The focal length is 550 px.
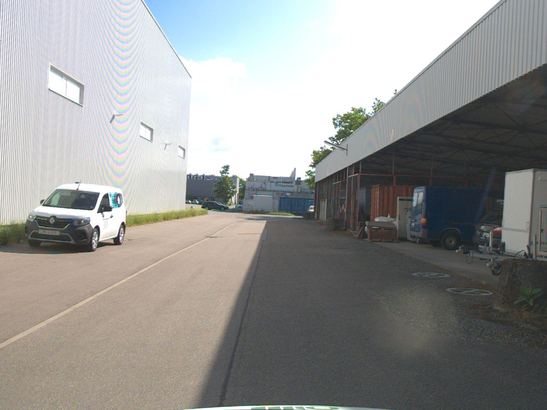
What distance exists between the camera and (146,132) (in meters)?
41.9

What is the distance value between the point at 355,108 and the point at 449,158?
3378 cm

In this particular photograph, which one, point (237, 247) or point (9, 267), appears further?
point (237, 247)

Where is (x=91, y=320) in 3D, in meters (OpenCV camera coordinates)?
(-2.40, 1.45, 7.24)

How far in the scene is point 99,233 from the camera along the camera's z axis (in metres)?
15.7

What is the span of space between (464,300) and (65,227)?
10326 mm

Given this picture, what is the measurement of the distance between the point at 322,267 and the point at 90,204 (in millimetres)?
7721

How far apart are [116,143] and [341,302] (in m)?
27.2

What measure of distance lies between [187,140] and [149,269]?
4881 cm

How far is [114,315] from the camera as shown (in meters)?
7.58

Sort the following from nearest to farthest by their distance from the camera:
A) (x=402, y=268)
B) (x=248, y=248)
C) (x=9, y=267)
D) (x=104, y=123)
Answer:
(x=9, y=267)
(x=402, y=268)
(x=248, y=248)
(x=104, y=123)

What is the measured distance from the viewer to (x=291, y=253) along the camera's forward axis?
57.0 ft

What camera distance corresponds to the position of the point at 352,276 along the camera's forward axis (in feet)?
39.3

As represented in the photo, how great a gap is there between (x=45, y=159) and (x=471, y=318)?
20190 millimetres

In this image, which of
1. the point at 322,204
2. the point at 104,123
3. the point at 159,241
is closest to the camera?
the point at 159,241

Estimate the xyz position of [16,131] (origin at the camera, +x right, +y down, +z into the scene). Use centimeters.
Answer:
(-959, -262, 2047)

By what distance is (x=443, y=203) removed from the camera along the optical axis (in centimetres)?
2087

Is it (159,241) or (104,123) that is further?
(104,123)

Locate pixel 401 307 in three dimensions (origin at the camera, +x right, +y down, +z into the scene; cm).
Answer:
(195, 150, 848)

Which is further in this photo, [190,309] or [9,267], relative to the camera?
[9,267]

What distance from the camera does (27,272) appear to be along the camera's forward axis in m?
10.8

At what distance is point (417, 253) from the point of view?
59.9 feet

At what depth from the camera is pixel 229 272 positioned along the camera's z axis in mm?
12259
